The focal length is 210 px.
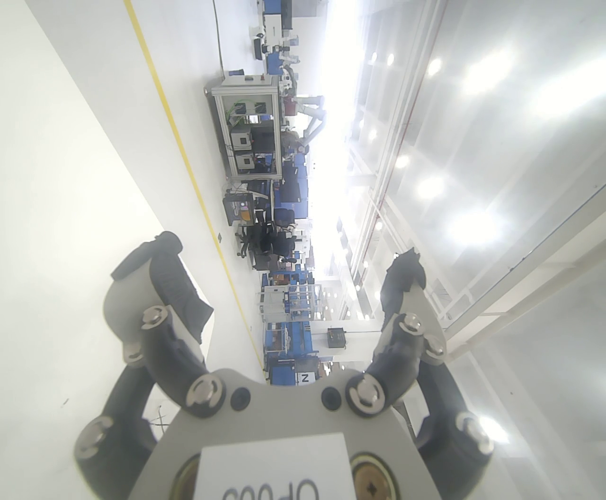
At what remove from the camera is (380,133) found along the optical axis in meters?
5.33

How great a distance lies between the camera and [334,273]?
692.3 centimetres

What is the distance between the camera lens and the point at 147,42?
1.51m

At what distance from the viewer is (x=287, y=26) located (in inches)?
155.94

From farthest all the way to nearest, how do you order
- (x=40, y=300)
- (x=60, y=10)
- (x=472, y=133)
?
(x=472, y=133) > (x=60, y=10) > (x=40, y=300)

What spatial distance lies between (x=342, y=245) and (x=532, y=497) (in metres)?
5.50

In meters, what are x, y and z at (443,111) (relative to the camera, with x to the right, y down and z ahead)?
(2.590, -2.333, 3.602)

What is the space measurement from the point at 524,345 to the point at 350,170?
16.932 feet

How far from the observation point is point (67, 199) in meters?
0.32

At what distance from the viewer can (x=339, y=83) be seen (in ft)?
18.60

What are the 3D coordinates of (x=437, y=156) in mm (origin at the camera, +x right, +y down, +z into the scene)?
(2623, -1662, 3801)

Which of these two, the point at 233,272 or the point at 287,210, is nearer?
the point at 233,272

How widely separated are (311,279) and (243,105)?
16.336 ft

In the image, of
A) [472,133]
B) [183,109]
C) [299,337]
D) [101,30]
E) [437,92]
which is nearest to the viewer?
[101,30]

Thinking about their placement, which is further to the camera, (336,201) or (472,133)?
(336,201)

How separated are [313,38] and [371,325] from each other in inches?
308.06

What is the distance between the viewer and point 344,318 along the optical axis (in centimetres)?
695.7

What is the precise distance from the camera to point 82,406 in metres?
0.34

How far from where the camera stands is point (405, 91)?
420.2 cm

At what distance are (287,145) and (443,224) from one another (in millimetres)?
3124

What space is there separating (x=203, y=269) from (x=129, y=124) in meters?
1.44

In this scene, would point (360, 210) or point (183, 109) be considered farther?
point (360, 210)

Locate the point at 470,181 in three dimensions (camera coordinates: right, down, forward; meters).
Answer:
(2.744, -1.029, 3.232)
